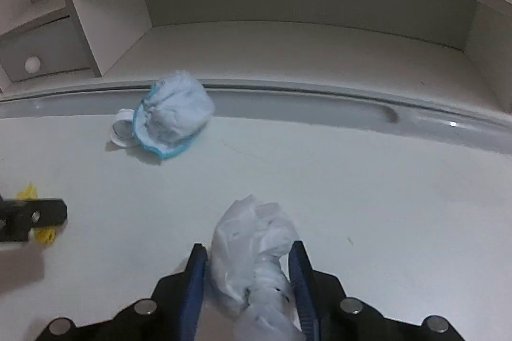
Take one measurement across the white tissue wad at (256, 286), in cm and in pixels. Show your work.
Real size ~ 2.8 cm
Opposite edges: (214, 289), (290, 285)
Apparent size = sqrt((290 - 214)**2 + (289 - 285)**2) = 76 px
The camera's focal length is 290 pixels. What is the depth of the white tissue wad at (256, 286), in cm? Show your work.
Distance = focal length * real size / apparent size = 290 * 2.8 / 76 = 10.7 cm
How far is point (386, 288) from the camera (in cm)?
14.2
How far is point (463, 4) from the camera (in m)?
0.252
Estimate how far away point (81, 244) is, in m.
0.173
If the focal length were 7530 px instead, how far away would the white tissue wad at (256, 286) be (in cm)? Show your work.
Distance = focal length * real size / apparent size = 7530 * 2.8 / 76 = 277.4 cm
